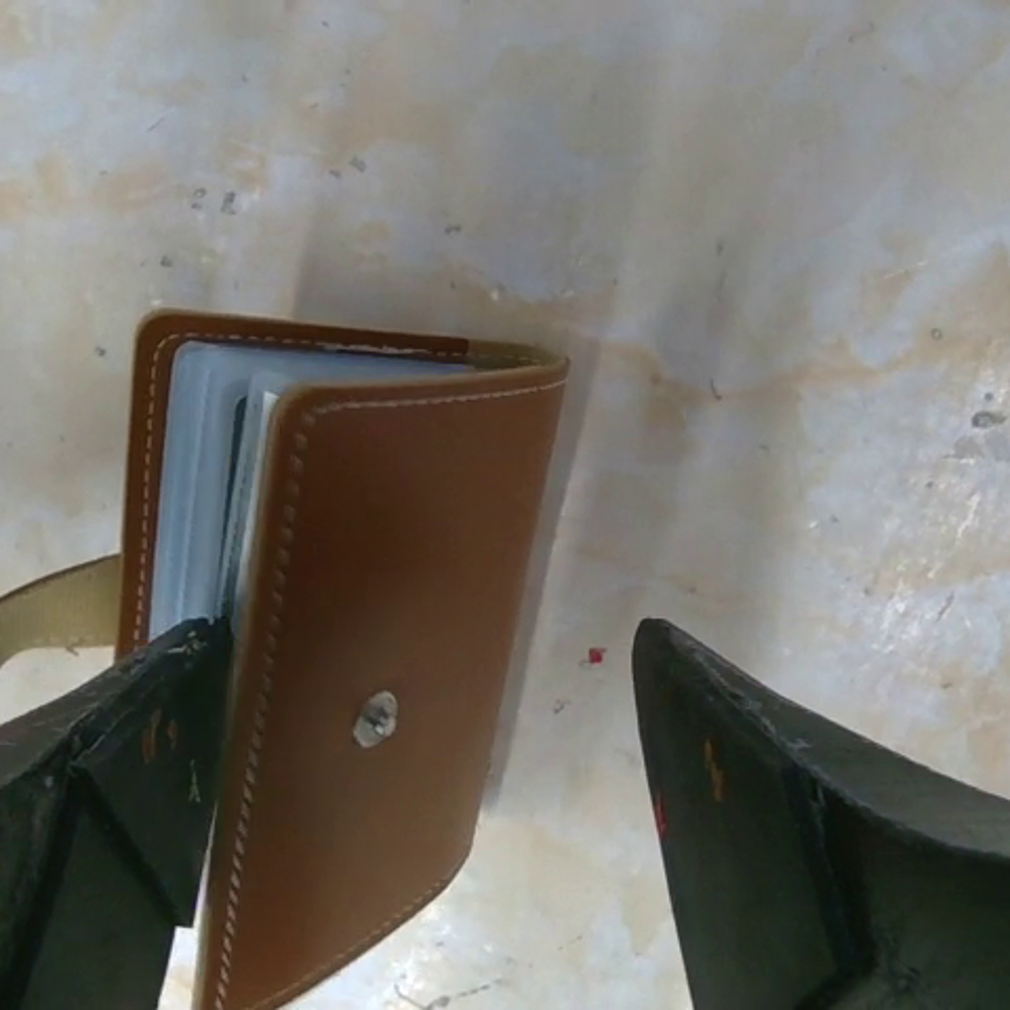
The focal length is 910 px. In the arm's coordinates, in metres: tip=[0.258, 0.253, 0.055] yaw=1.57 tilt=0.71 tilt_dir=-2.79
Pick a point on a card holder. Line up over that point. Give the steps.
Card holder: pixel (409, 457)
Where the gripper would land: (426, 636)
Error right in the image ≈ 0.004 m
Error up in the image ≈ 0.032 m
Image right, in the arm's axes = (cos(yaw), sin(yaw)) = (cos(1.57), sin(1.57)) = (0.001, 1.000)
Image up, in the arm's axes = (-sin(yaw), cos(yaw)) = (-1.000, 0.001)
Move = error right · image right + error up · image up = 0.004 · (0.001, 1.000) + 0.032 · (-1.000, 0.001) = (-0.032, 0.004) m
Target = tip + move = (0.258, 0.253) + (-0.032, 0.004) = (0.226, 0.257) m
Distance to move = √((-0.032)² + 0.004²) = 0.032 m
Already lined up (within 0.02 m)? 0.032 ≥ 0.02, so no
